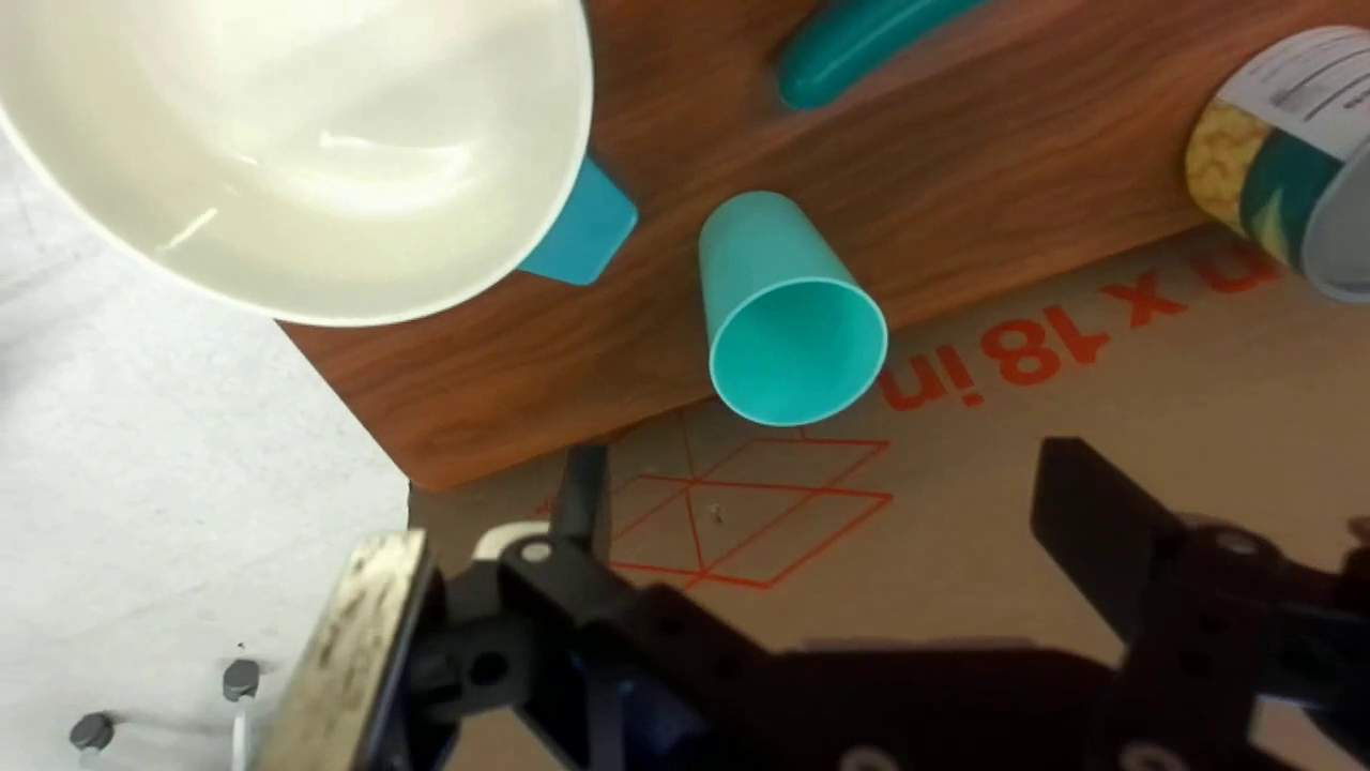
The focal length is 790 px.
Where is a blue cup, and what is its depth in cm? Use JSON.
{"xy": [788, 316], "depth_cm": 24.0}
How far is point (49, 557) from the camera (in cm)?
136.5
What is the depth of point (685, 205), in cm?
25.5
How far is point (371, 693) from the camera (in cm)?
8.5
